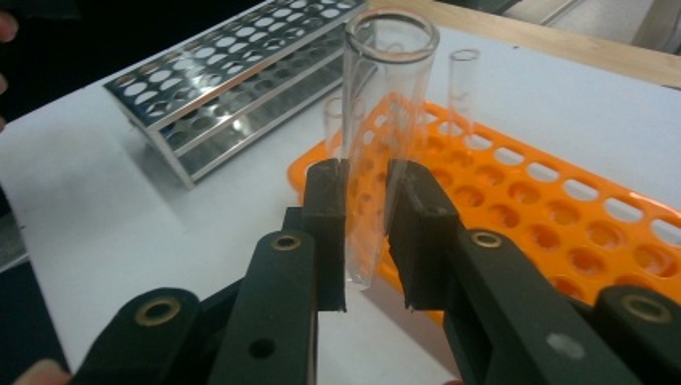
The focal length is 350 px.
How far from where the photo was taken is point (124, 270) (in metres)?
0.267

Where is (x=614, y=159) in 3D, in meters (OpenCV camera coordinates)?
(0.217, -0.027, 0.272)

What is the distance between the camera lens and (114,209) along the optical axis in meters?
0.310

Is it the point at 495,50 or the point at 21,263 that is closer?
the point at 21,263

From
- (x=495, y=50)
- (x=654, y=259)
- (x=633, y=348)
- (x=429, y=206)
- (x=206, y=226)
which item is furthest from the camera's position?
(x=495, y=50)

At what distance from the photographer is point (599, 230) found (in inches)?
7.30

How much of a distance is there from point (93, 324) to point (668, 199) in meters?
0.411

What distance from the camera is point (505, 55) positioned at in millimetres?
385

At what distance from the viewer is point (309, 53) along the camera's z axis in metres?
0.353

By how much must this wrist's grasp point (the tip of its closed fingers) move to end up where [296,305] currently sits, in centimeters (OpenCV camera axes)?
(-1.6, 1.0, -5.5)

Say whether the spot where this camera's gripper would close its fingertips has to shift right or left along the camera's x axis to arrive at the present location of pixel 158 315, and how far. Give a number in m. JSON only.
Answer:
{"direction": "left", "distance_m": 0.040}

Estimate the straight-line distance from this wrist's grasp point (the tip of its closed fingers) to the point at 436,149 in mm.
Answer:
149

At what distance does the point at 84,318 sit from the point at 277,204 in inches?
6.21

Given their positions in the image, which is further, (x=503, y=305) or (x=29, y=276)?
(x=29, y=276)

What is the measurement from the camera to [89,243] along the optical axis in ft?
0.950

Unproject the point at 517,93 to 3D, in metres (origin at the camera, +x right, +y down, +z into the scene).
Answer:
(0.175, -0.098, 0.339)

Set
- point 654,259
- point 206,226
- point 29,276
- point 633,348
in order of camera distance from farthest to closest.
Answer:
point 29,276 → point 206,226 → point 654,259 → point 633,348

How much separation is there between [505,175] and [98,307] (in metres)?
0.293

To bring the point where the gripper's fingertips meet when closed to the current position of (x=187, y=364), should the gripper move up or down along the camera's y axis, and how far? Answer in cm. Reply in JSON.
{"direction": "down", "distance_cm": 1.8}

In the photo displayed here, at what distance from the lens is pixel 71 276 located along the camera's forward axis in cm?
27.0

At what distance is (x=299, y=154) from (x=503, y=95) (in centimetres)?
20.8

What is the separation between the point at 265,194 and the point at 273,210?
0.020 m

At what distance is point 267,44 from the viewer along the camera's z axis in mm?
321

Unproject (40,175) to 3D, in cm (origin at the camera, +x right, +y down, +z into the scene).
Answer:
(-30.7, -1.8, 35.6)

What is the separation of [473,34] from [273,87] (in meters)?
0.262

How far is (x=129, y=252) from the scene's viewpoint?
10.93 inches

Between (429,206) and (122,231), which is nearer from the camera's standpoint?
(429,206)
